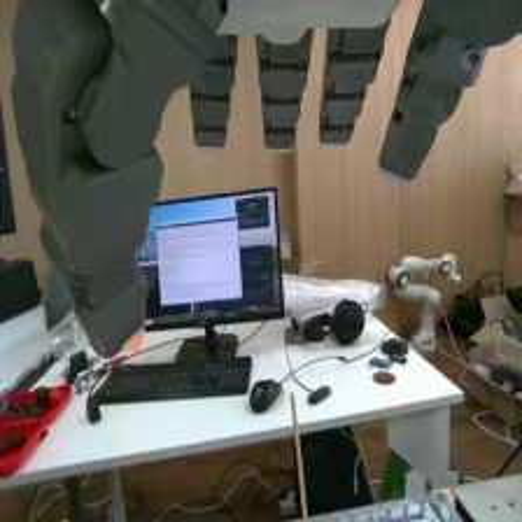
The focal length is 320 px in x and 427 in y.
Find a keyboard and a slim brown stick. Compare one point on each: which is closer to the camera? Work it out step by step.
Keyboard: pixel (168, 381), depth ≈ 92.0 cm
Slim brown stick: pixel (297, 439), depth ≈ 35.1 cm
Depths: 35.1 < 92.0
Closer: slim brown stick
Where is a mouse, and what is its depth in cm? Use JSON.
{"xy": [264, 394], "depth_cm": 78.6}
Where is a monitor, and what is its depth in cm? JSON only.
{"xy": [208, 262], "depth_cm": 106.2}
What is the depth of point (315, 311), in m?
1.146
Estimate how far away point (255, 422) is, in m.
0.748
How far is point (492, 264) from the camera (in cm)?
296.2
